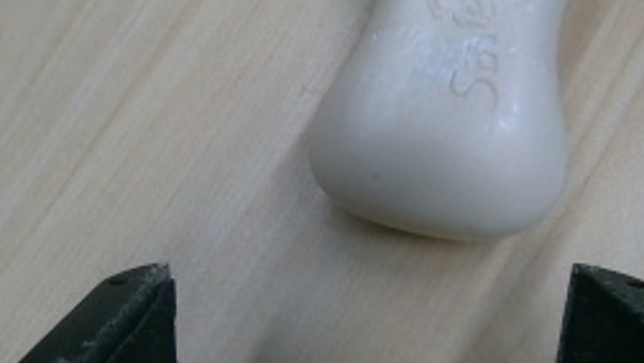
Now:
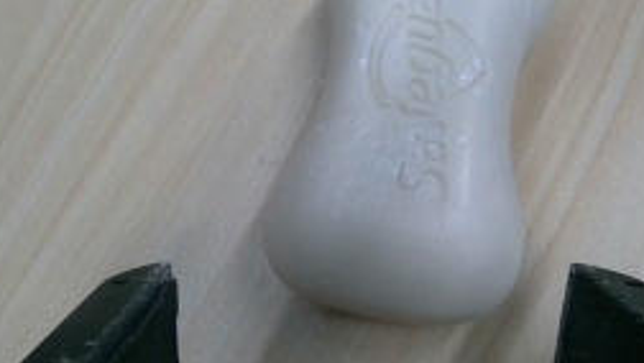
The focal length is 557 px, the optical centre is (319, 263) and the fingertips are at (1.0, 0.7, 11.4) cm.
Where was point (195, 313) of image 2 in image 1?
[231, 232]
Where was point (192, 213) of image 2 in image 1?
[234, 135]
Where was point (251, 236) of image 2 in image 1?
[292, 158]
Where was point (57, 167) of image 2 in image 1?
[100, 88]
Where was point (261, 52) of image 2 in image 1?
out of view
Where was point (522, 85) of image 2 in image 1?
[567, 20]
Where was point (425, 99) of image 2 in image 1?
[478, 13]
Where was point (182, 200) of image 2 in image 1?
[224, 123]
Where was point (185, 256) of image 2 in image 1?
[225, 175]
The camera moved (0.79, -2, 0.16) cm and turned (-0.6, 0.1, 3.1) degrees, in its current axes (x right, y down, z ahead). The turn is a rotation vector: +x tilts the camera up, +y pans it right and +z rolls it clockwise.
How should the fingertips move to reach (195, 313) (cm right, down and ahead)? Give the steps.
Match in image 1: (231, 232)
Lens distortion: small
Corrected for the turn = (231, 232) rotated by (0.6, -0.1, -3.1) degrees = (228, 231)
Parallax in y = 231 - 313 = -82 px
Pixels from centre = 231 - 263 = -32 px
Depth = (focal length · move down - pixels from centre · move ahead) / parallax = (557 · (-2) - (-32) · 0.16) / (-82) = (-1114 - (-5.12)) / (-82) = -1108.88 / (-82) = 13.5 cm
Right of the camera = (x - centre x) · depth / focal length = (195 - 319) · 13.5 / 557 = -3.0 cm
Down from the camera = (y - centre y) · depth / focal length = (313 - 263) · 13.5 / 557 = 1.2 cm
From the fingertips = (right, down, depth) - fingertips = (-3.0, 1.2, 13.5) - (1.0, 0.7, 11.4) = (-4.0, 0.5, 2.1) cm
Between the fingers? no
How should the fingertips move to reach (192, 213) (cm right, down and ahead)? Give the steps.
Match in image 1: (234, 135)
Lens distortion: small
Corrected for the turn = (234, 135) rotated by (0.6, -0.1, -3.1) degrees = (226, 134)
Parallax in y = 134 - 213 = -79 px
Pixels from centre = 134 - 263 = -129 px
Depth = (focal length · move down - pixels from centre · move ahead) / parallax = (557 · (-2) - (-129) · 0.16) / (-79) = (-1114 - (-20.64)) / (-79) = -1093.36 / (-79) = 13.8 cm
Right of the camera = (x - centre x) · depth / focal length = (192 - 319) · 13.8 / 557 = -3.1 cm
Down from the camera = (y - centre y) · depth / focal length = (213 - 263) · 13.8 / 557 = -1.2 cm
From the fingertips = (right, down, depth) - fingertips = (-3.1, -1.2, 13.8) - (1.0, 0.7, 11.4) = (-4.1, -1.9, 2.4) cm
Between the fingers? no
